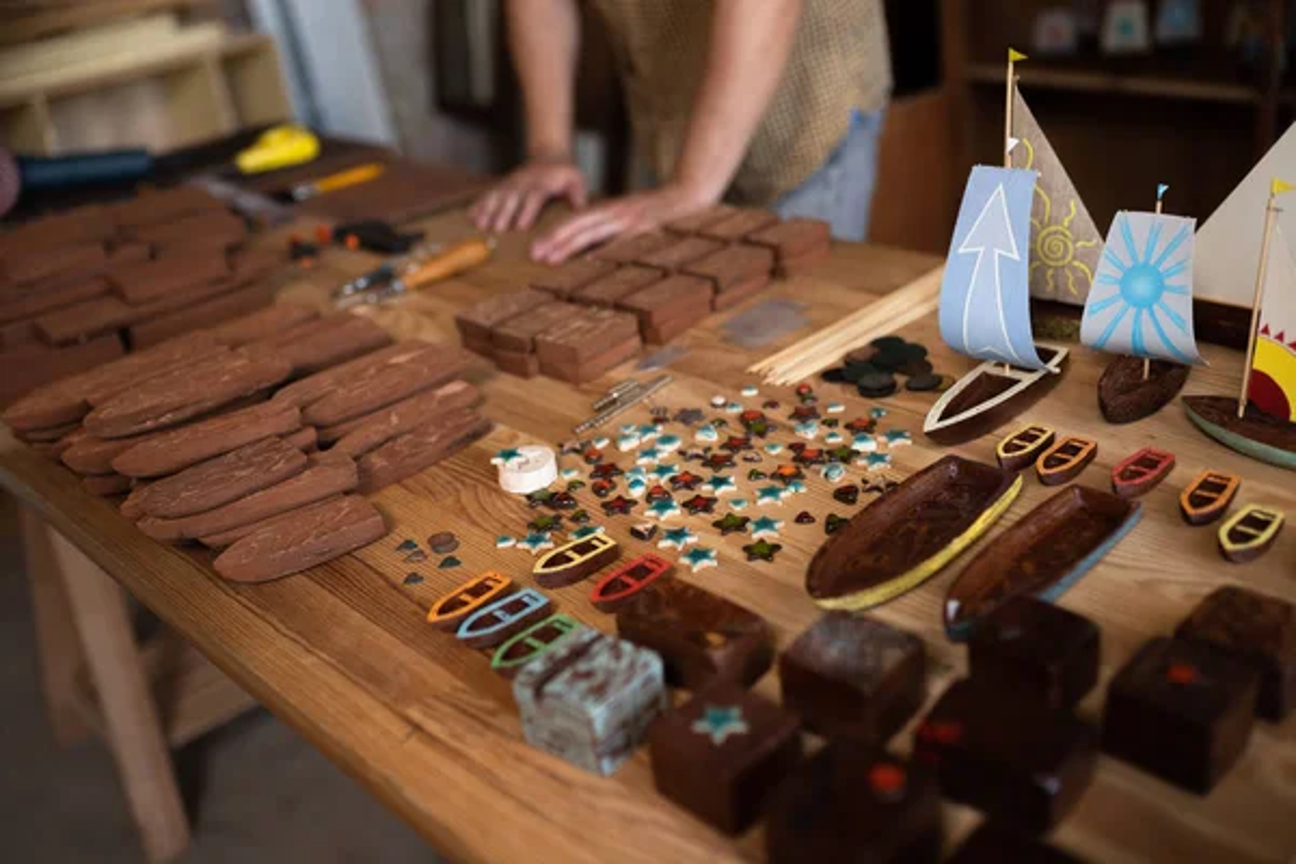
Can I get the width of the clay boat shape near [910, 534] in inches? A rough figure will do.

2 inches

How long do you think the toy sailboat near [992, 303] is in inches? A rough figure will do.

10 inches

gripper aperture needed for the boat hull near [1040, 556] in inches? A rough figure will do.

2 inches

